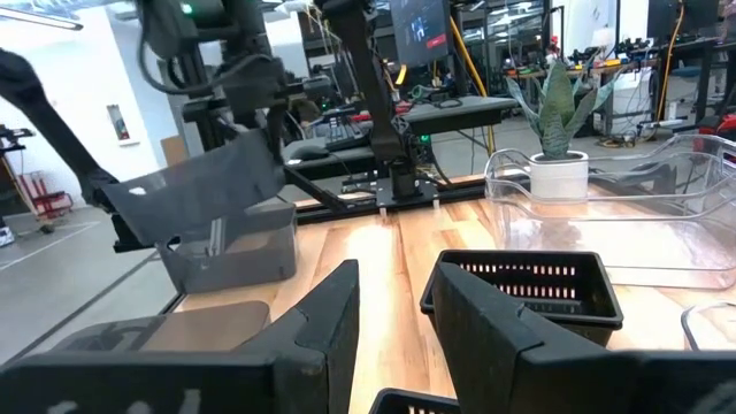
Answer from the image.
Report the distance the smoky grey basket at [197, 197] lies ahead of the fingertips along the gripper's heading. (in inches)
Around 13.5 inches.

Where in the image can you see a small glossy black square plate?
Can't see any small glossy black square plate.

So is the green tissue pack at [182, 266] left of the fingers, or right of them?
No green tissue pack in view.

